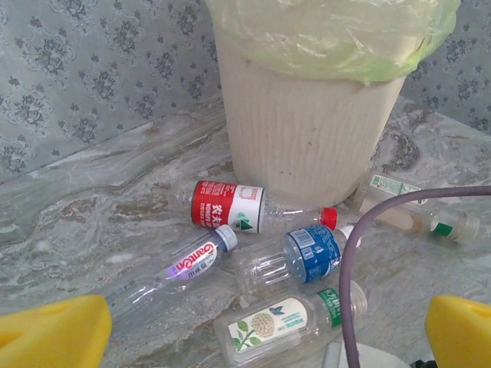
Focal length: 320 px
(1) In a horizontally flipped copy of this image, which side of the crushed bottle at [421, 214] would the red-label bottle at [230, 206] be on, left or right?
Solution: right
(2) Would the crushed bottle at [421, 214] survive a crop that discards the left half of the image?
Solution: yes
